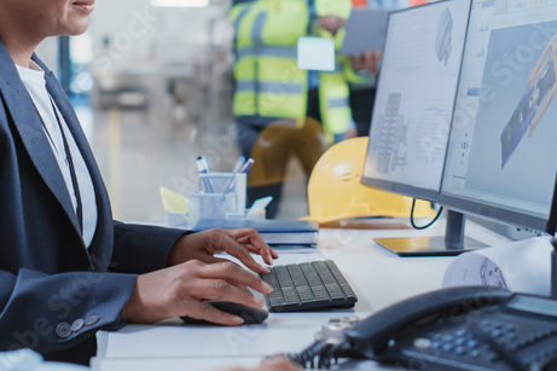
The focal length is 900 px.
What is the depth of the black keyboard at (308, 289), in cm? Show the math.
Endpoints: (266, 301), (355, 294)
Physical span ≈ 13.6 cm
Span in pixels = √((355 − 266)² + (301 − 294)²) = 89 px
Distance from the camera = focal length × physical span ÷ span in pixels = 900 × 13.6 ÷ 89 = 137.5 cm
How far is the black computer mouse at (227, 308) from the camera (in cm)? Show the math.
Endpoints: (181, 317), (267, 317)
Physical span ≈ 11.7 cm
Span in pixels = 267 − 181 = 86 px
Distance from the camera = focal length × physical span ÷ span in pixels = 900 × 11.7 ÷ 86 = 122.4 cm
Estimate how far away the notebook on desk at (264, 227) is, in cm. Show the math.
Endpoints: (193, 230), (318, 230)
Physical span ≈ 26.0 cm
Span in pixels = 318 − 193 = 125 px
Distance from the camera = focal length × physical span ÷ span in pixels = 900 × 26.0 ÷ 125 = 187.2 cm
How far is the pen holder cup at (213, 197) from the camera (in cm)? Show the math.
Endpoints: (187, 196), (246, 196)
Physical span ≈ 12.6 cm
Span in pixels = 246 − 187 = 59 px
Distance from the camera = focal length × physical span ÷ span in pixels = 900 × 12.6 ÷ 59 = 192.2 cm
